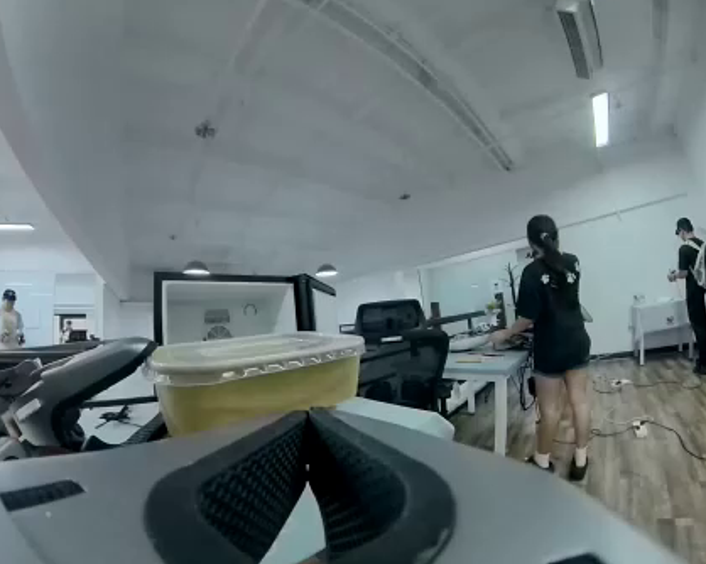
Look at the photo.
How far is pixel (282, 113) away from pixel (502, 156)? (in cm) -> 359
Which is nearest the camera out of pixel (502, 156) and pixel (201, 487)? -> pixel (201, 487)
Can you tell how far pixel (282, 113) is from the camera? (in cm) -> 249
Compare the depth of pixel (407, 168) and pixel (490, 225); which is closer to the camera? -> pixel (407, 168)
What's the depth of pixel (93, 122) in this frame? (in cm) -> 154
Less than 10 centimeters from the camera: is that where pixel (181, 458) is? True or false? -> true
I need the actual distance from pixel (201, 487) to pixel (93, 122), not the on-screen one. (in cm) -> 340
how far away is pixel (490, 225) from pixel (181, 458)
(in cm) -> 538
